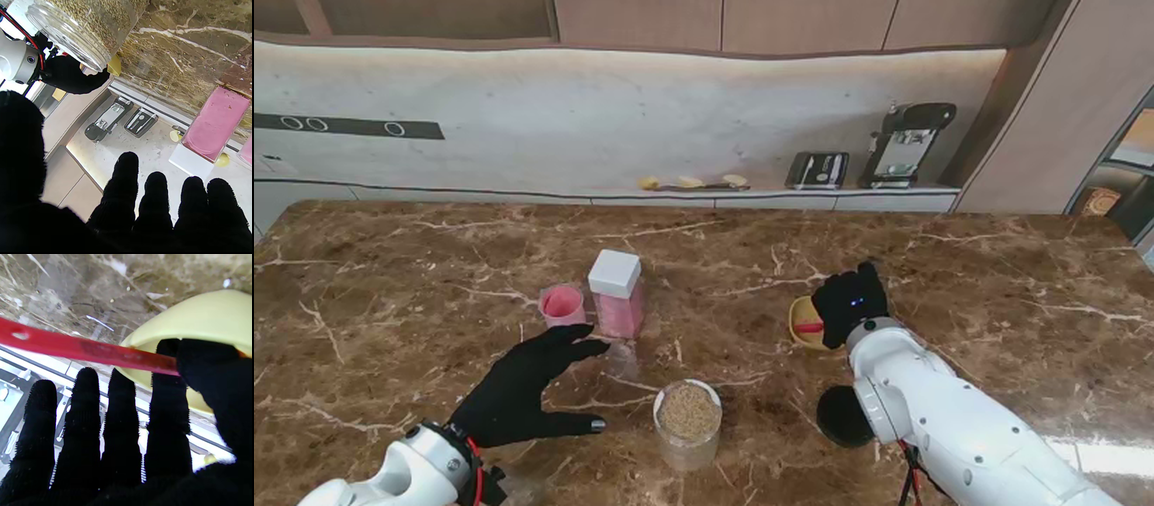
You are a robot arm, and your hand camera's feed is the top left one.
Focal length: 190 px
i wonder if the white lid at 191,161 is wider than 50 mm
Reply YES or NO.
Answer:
NO
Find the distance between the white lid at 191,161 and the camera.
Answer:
It's 26.3 cm away.
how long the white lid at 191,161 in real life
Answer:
Estimated 5.6 cm.
